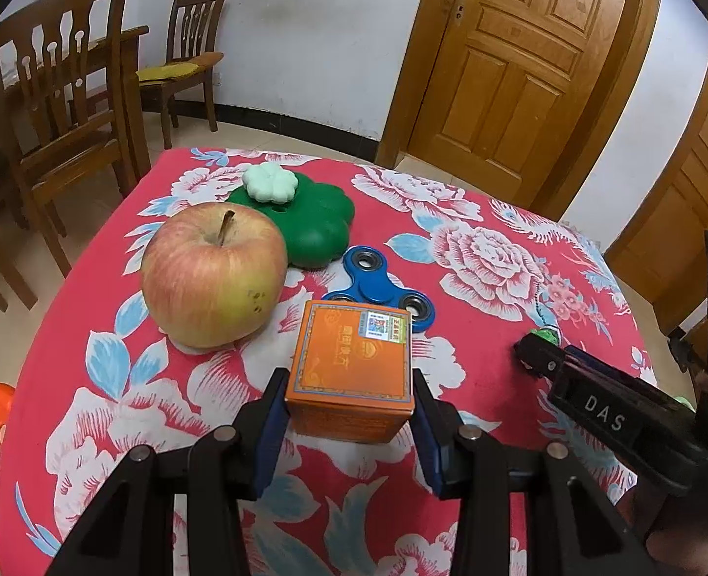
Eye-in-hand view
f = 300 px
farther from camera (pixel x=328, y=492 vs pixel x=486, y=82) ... Pixel x=486, y=82
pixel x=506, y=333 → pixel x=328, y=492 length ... 15.5 centimeters
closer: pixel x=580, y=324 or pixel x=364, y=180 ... Pixel x=580, y=324
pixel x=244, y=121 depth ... 153.6 centimeters
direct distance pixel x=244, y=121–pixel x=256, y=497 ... 192.5 centimeters
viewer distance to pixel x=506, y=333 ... 19.1 centimeters
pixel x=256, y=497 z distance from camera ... 6.2 centimeters
